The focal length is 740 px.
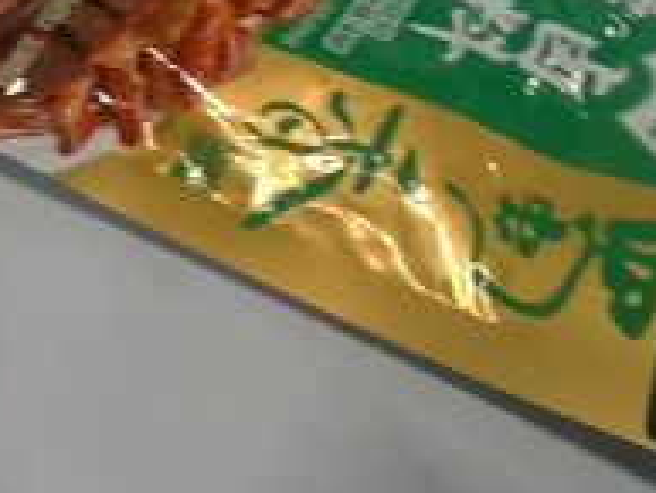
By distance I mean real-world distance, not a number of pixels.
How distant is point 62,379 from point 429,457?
3.07 inches

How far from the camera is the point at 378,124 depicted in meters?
0.18

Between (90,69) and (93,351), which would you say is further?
(90,69)

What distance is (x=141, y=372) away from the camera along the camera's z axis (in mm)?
155

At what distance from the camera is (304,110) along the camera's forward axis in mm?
182

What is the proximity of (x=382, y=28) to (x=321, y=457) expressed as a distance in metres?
0.11

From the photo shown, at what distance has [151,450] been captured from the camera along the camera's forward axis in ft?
0.48

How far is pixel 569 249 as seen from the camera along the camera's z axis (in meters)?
0.16

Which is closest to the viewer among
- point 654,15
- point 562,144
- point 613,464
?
point 613,464

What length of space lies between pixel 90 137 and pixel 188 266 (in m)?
0.04

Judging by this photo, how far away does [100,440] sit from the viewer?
0.481ft

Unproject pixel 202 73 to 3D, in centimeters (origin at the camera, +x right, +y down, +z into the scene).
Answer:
(-3.3, -4.5, 18.9)

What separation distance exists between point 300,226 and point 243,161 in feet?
0.07

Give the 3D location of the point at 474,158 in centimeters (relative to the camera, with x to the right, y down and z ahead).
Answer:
(3.3, -2.0, 17.3)

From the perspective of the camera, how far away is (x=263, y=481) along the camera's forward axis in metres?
0.14

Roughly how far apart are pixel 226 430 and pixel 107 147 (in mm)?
79

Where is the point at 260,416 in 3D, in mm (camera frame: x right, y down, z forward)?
(-14, 34, 149)

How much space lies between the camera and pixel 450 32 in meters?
0.19

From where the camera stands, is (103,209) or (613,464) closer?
(613,464)

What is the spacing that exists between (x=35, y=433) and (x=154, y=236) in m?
0.05

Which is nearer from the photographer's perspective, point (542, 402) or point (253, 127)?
point (542, 402)

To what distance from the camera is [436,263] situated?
160mm

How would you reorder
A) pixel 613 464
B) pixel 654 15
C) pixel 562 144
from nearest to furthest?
1. pixel 613 464
2. pixel 562 144
3. pixel 654 15
